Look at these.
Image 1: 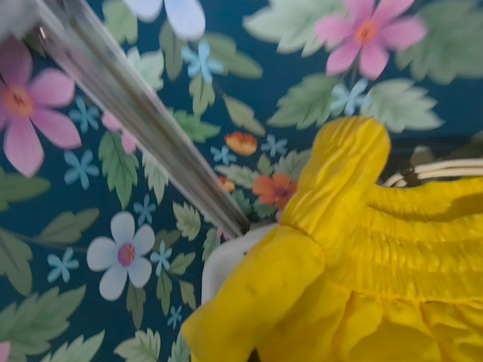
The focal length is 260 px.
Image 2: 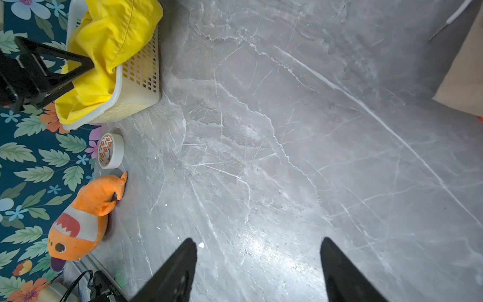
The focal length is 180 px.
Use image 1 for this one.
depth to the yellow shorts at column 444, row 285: 16.6 cm.
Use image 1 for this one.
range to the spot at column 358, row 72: 21.5 cm.
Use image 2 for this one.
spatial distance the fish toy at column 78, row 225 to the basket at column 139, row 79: 35.4 cm.
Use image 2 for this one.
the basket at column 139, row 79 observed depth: 38.2 cm.
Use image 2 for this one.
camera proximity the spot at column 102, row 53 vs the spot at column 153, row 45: The spot at column 102, row 53.
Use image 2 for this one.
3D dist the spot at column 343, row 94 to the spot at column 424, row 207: 14.6 cm.
